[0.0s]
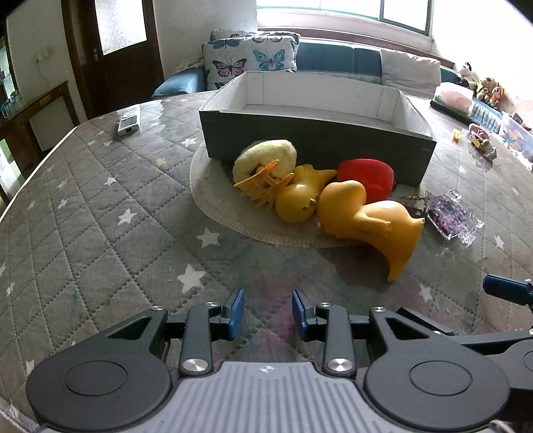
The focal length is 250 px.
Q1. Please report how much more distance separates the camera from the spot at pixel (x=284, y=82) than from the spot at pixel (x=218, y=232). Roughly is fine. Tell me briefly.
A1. Depth difference is 149 millimetres.

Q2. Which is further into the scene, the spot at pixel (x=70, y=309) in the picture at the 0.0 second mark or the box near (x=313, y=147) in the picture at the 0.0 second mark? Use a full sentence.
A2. It would be the box near (x=313, y=147) in the picture at the 0.0 second mark.

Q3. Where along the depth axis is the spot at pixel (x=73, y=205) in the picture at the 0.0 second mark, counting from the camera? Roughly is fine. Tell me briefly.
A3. I'd say 264 millimetres.

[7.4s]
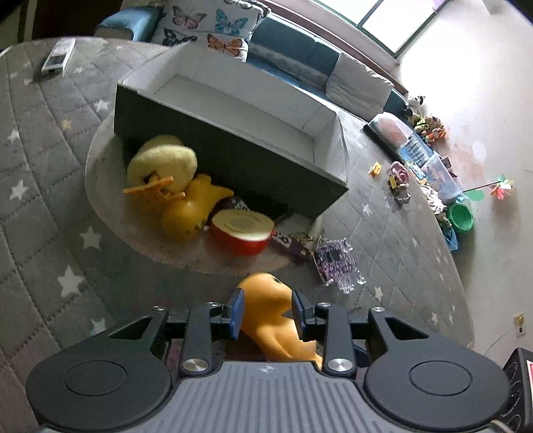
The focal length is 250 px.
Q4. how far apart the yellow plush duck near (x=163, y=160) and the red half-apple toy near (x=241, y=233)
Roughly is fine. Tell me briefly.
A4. I'd say 92 millimetres.

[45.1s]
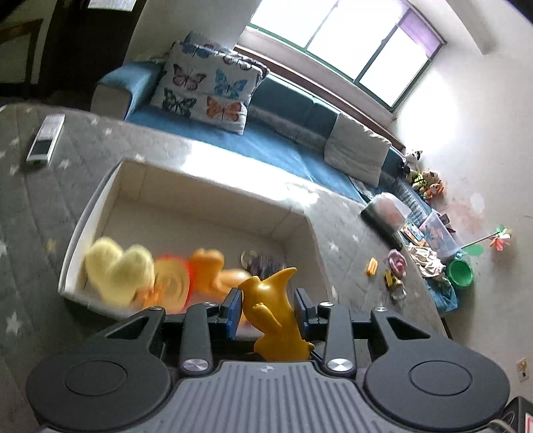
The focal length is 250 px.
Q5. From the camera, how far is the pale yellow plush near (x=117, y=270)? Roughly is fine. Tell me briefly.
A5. 185 millimetres.

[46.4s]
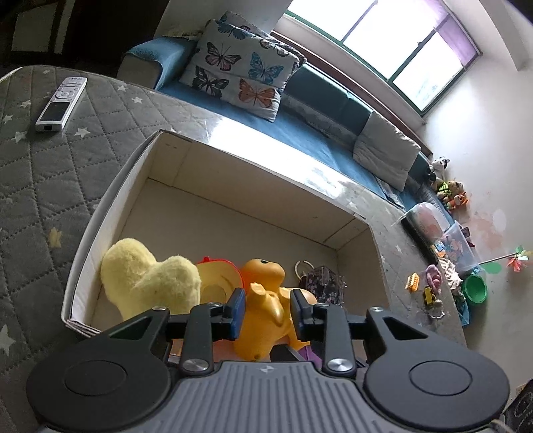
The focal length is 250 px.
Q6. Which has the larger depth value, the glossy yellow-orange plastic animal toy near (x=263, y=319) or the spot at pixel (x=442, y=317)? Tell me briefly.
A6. It would be the spot at pixel (x=442, y=317).

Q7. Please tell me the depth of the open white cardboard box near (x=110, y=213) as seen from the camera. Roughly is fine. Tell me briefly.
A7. About 143 millimetres.

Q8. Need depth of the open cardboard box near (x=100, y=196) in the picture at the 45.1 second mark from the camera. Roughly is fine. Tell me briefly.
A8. It's about 213 millimetres away.

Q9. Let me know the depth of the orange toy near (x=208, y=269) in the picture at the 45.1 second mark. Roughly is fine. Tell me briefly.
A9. Roughly 253 millimetres.

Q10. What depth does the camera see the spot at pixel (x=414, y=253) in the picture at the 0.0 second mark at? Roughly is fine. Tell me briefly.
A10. Depth: 205 millimetres.

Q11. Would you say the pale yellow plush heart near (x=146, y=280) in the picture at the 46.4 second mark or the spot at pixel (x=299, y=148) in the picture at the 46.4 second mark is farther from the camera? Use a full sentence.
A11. The farther one is the spot at pixel (x=299, y=148) in the picture at the 46.4 second mark.

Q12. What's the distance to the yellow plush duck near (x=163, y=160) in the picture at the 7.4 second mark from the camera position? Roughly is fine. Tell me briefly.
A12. 184 millimetres or so.

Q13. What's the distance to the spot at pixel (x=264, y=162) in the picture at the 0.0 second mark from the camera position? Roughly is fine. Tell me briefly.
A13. Roughly 216 millimetres.

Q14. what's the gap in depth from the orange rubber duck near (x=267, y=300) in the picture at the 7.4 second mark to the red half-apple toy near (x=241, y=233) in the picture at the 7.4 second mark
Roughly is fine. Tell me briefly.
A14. It's 36 millimetres farther away.

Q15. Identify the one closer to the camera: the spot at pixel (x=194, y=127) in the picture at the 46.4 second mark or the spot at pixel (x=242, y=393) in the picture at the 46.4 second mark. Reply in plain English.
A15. Closer: the spot at pixel (x=242, y=393) in the picture at the 46.4 second mark

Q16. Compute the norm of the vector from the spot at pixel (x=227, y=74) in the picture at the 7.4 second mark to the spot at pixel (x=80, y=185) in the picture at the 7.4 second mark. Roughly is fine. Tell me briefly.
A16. 283 millimetres

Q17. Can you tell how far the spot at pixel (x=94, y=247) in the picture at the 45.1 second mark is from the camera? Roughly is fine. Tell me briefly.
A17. It's roughly 189 millimetres from the lens.

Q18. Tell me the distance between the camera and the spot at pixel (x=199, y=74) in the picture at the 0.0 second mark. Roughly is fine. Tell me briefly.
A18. Looks like 1305 millimetres.

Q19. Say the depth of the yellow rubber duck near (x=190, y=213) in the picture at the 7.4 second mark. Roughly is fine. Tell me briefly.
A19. About 196 millimetres.

